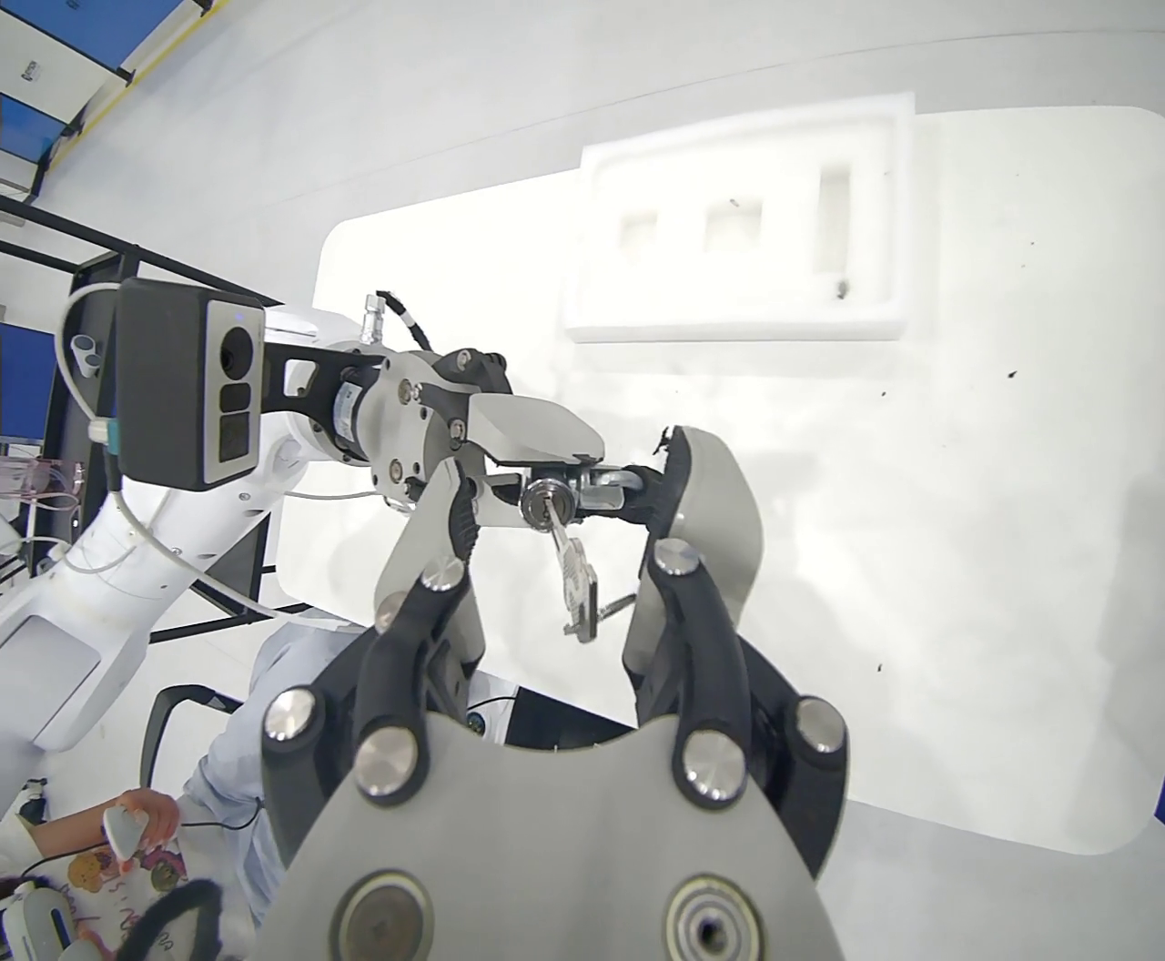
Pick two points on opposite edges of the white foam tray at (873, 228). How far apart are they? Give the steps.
Physical size ≈ 29.5 cm
Edges: (583, 220), (907, 217)
Size in pixels = √((907 − 583)² + (220 − 217)²) = 324 px
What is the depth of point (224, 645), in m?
1.617
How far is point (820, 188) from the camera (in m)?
0.365
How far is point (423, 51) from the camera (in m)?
1.537
